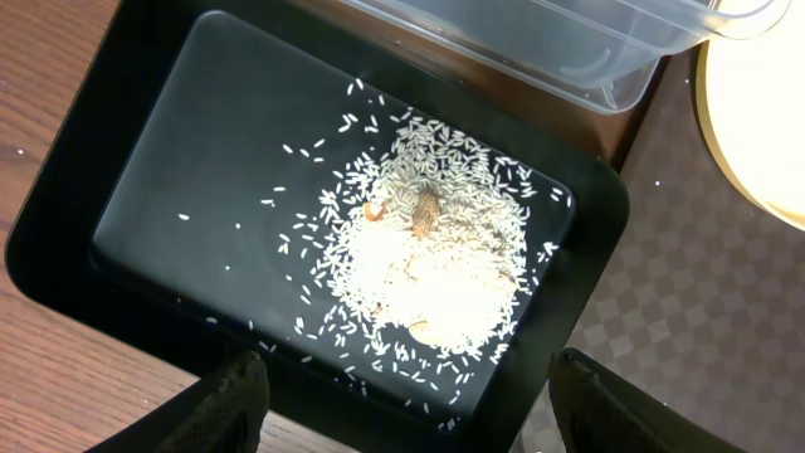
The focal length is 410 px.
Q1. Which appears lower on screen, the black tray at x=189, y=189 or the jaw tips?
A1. the jaw tips

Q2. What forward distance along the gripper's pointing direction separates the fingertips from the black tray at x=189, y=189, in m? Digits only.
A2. 0.150

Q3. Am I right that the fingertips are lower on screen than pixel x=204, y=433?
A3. no

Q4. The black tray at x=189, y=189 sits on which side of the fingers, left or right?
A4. left

